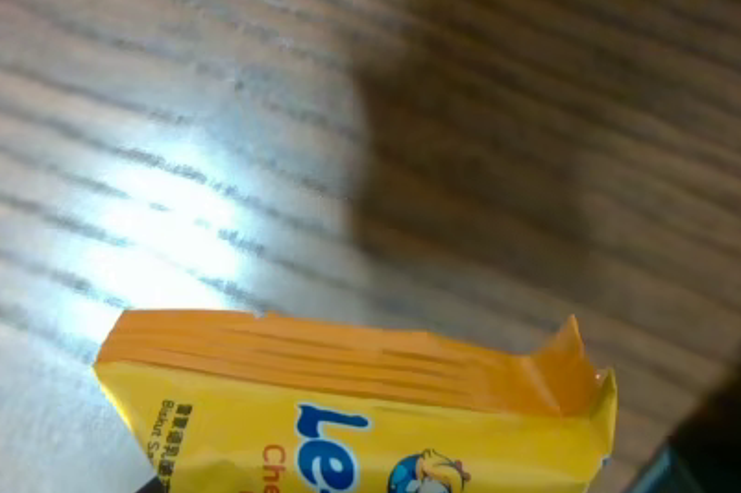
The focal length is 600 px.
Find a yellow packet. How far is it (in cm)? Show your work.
Location: (379, 458)
Opposite edges: (148, 455), (607, 455)
Size in pixels = 607 − 148 = 459 px
True size ≈ 5.1 cm
Distance from the camera = focal length × true size ÷ size in pixels = 600 × 5.1 ÷ 459 = 6.7 cm
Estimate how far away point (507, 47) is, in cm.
11.3
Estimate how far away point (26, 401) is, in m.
0.157
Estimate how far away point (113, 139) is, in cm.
12.4
